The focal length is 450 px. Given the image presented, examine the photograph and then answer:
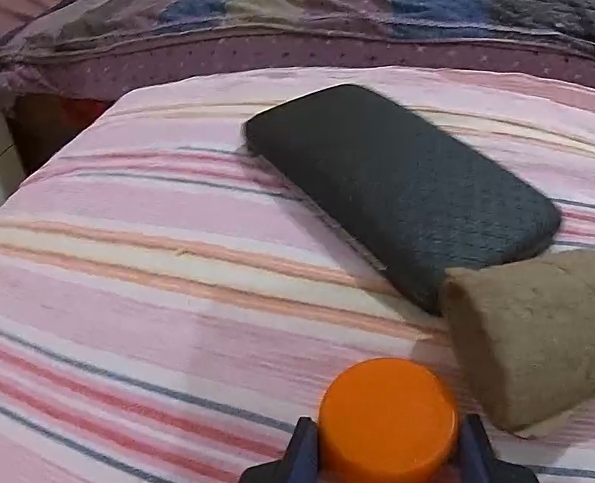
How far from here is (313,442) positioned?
0.352ft

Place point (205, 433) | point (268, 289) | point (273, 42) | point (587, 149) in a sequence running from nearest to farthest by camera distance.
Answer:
1. point (205, 433)
2. point (268, 289)
3. point (587, 149)
4. point (273, 42)

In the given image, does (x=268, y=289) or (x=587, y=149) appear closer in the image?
(x=268, y=289)

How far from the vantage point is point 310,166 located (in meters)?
0.20

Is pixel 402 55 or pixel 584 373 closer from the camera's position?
pixel 584 373

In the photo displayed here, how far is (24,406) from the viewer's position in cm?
13.3

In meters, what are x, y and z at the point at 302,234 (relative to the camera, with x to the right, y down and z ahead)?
(0.002, -0.003, 0.184)

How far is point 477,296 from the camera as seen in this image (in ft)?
0.37

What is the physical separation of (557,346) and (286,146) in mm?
151

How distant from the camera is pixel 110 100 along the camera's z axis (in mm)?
913

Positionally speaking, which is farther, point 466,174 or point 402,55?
point 402,55

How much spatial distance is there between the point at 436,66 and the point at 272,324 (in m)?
0.63

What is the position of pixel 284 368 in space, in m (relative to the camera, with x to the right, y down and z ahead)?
(-0.005, 0.039, 0.137)

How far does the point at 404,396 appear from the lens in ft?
0.37

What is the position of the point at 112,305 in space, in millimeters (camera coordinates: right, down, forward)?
(-73, 22, 165)

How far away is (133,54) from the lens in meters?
0.83

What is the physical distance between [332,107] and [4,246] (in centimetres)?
19.1

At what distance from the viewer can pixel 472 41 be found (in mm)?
607

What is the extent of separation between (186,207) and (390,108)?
0.372ft

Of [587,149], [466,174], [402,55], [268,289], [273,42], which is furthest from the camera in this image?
[273,42]

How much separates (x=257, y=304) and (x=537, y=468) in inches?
4.21

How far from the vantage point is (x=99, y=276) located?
17.8 centimetres

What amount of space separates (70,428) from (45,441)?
11mm
